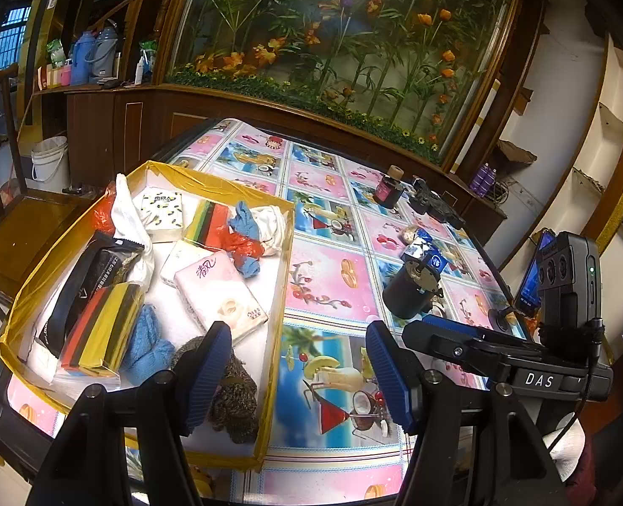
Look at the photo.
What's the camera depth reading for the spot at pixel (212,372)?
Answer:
3.4 inches
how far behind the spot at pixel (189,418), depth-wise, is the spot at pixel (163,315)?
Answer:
5.6 inches
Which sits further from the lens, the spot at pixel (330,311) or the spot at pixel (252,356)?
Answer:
the spot at pixel (330,311)
